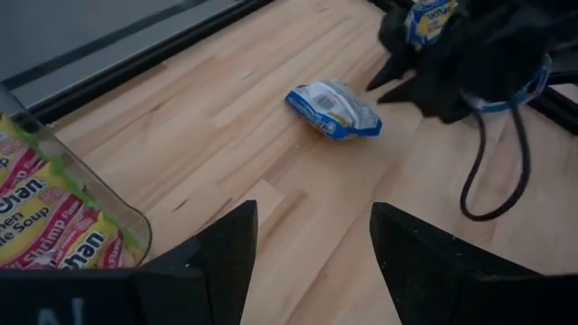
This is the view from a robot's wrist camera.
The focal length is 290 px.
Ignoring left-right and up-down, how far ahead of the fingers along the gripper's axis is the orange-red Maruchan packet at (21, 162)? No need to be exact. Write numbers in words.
six inches
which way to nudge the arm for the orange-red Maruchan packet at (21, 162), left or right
left
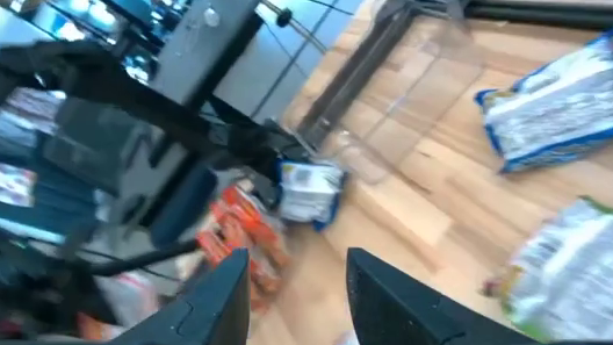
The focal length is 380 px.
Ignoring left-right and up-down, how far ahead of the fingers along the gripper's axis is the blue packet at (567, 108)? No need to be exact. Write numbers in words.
eleven inches
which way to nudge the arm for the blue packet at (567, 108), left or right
right
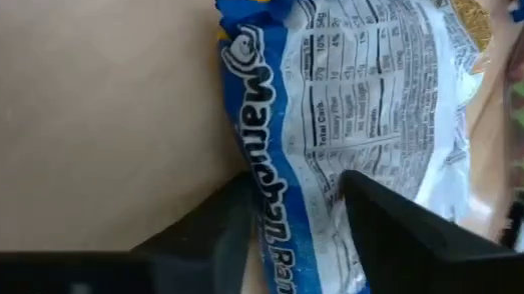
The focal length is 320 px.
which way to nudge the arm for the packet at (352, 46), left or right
right
